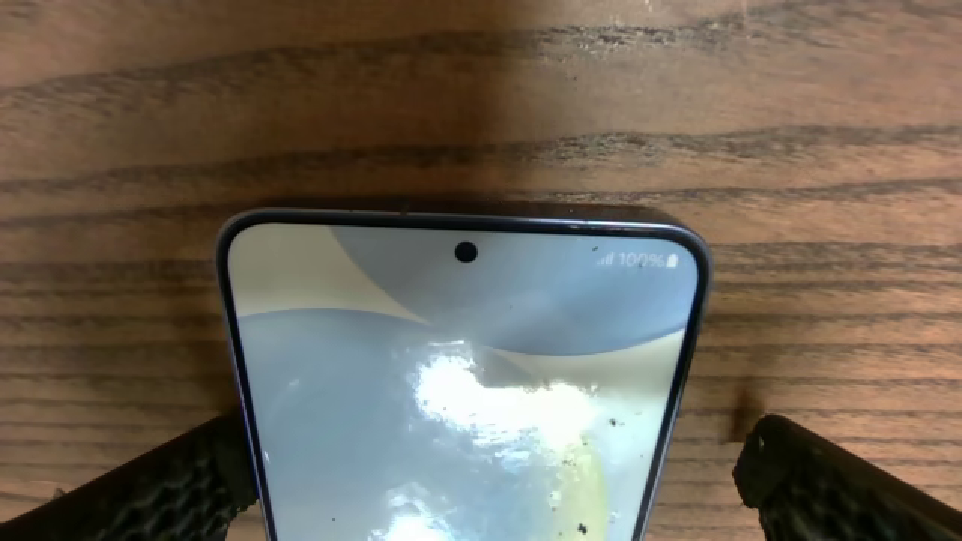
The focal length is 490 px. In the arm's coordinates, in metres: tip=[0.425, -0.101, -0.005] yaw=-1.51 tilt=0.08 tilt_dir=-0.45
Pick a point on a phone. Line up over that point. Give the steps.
Phone: pixel (462, 346)
Where the gripper would land: (477, 444)
Error right in the picture ≈ -0.003 m
Error up in the picture ≈ 0.024 m
Picture right, in the arm's axes = (cos(yaw), sin(yaw)) = (cos(-1.51), sin(-1.51)) = (0.061, -0.998)
Picture up, in the arm's axes = (-sin(yaw), cos(yaw)) = (0.998, 0.061)
Move = error right × picture right + error up × picture up = -0.003 × (0.061, -0.998) + 0.024 × (0.998, 0.061) = (0.024, 0.004) m
Target = tip + move = (0.425, -0.101) + (0.024, 0.004) = (0.449, -0.097) m
Distance to move = √(0.024² + 0.004²) = 0.024 m
Lined up to begin with (within 0.02 m)? 0.024 ≥ 0.02, so no
